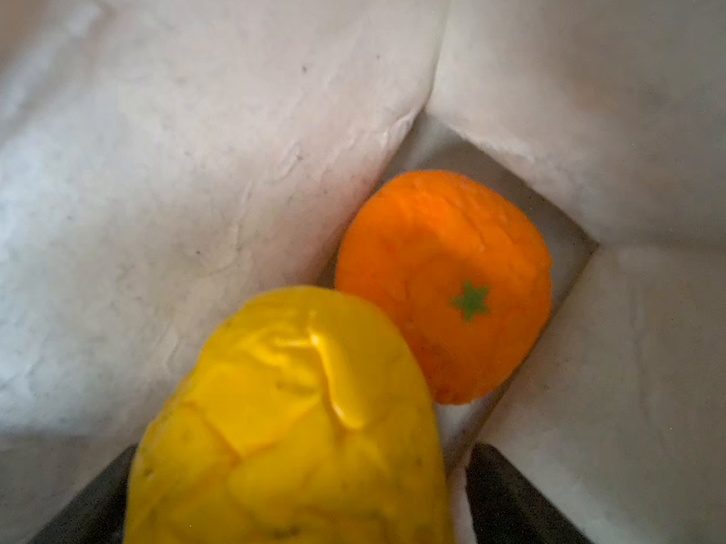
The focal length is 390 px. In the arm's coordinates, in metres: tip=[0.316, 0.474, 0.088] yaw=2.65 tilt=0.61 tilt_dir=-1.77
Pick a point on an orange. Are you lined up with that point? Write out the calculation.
Orange: pixel (443, 253)
Spot straight below the gripper: (304, 467)
Error right in the picture: about 0.037 m
Error up in the picture: about 0.049 m
Picture right, in the arm's axes = (cos(yaw), sin(yaw)) = (cos(2.65), sin(2.65)) = (-0.882, 0.472)
Picture up, in the arm's axes = (-sin(yaw), cos(yaw)) = (-0.472, -0.882)
Move = error right * picture right + error up * picture up = 0.037 * (-0.882, 0.472) + 0.049 * (-0.472, -0.882) = (-0.056, -0.026) m
New position = tip + move = (0.316, 0.474) + (-0.056, -0.026) = (0.260, 0.448) m
Length of the move = sqrt((-0.056)^2 + (-0.026)^2) = 0.062 m
Lined up (within 0.02 m)? 0.062 >= 0.02, so no
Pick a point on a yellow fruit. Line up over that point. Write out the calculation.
Yellow fruit: pixel (288, 479)
Spot straight below the gripper: (304, 467)
Error right in the picture: about 0.006 m (measured in the arm's xy plane; from this camera angle, the point appears left of the landing spot)
Error up in the picture: about 0.014 m (measured in the arm's xy plane; from this camera angle, the point appears below the landing spot)
Picture right, in the arm's axes = (cos(yaw), sin(yaw)) = (cos(2.65), sin(2.65)) = (-0.882, 0.472)
Picture up, in the arm's axes = (-sin(yaw), cos(yaw)) = (-0.472, -0.882)
Move = error right * picture right + error up * picture up = 0.006 * (-0.882, 0.472) + 0.014 * (-0.472, -0.882) = (-0.012, -0.010) m
New position = tip + move = (0.316, 0.474) + (-0.012, -0.010) = (0.304, 0.464) m
Length of the move = sqrt((-0.012)^2 + (-0.010)^2) = 0.016 m
Already lined up (within 0.02 m)? 0.016 < 0.02, so yes
